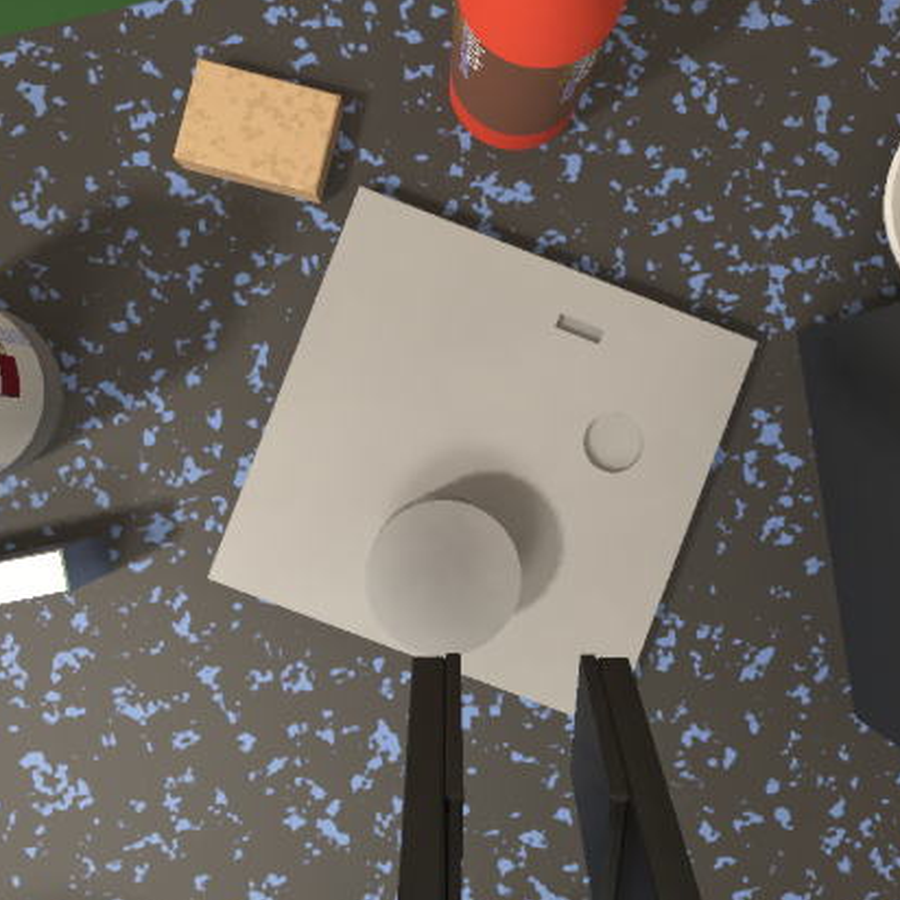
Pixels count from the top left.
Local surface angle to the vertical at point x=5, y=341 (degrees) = 0
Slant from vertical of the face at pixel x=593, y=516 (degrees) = 90
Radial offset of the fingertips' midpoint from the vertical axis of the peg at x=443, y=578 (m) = 0.011
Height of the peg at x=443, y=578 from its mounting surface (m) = 0.023
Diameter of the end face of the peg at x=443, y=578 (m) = 0.050
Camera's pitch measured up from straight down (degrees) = 2
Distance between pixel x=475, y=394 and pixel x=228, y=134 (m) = 0.124
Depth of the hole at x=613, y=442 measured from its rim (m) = 0.004
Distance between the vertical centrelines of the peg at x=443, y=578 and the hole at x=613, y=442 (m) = 0.074
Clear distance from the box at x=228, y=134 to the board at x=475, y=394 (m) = 0.013
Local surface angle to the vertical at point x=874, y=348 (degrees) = 0
